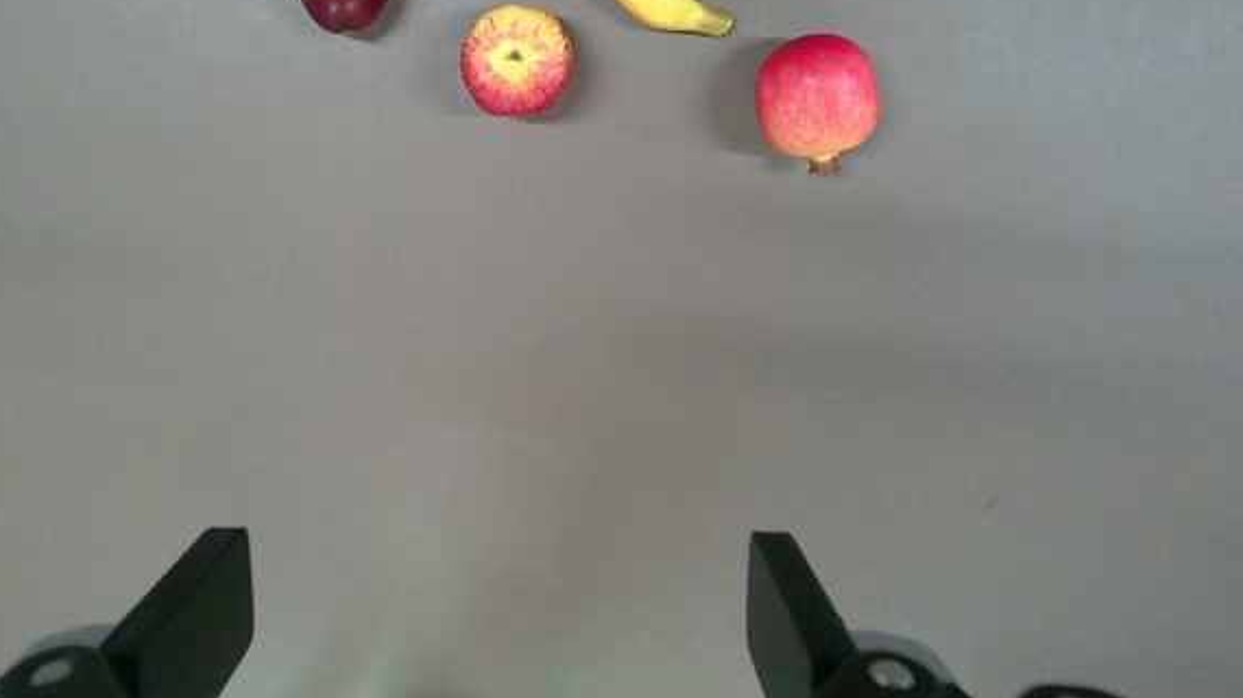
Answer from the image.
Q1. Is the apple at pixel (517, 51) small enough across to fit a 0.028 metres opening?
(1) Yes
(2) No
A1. 2

